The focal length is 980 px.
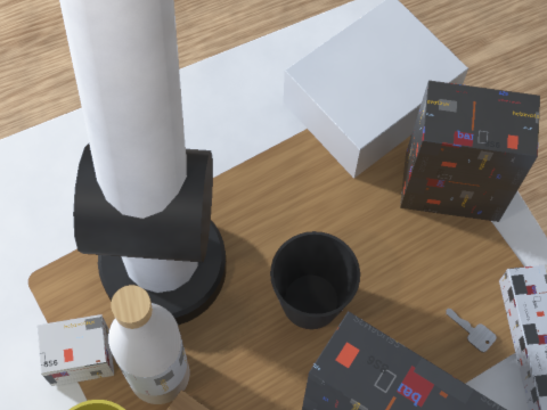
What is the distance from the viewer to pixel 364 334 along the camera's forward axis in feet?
2.50

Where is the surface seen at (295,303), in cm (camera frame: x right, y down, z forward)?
(2.3, 10.0, 99.1)

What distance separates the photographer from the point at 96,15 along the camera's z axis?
2.011 ft

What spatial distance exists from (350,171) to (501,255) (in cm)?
18.2

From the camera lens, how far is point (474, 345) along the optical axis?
976 mm

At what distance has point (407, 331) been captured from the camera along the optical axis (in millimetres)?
984

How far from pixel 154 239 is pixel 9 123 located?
1.11 m

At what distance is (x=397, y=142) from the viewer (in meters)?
1.06

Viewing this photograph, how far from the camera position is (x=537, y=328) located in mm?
946

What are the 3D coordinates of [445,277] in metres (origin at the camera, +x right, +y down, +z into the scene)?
(0.177, 0.075, 1.008)

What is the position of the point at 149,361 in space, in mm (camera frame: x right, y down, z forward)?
(-103, 131, 818)

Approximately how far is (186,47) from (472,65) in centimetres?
56.0

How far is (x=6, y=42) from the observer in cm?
190.1

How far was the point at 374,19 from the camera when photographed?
1.05 m

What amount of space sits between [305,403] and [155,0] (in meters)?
0.40

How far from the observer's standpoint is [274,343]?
38.52 inches
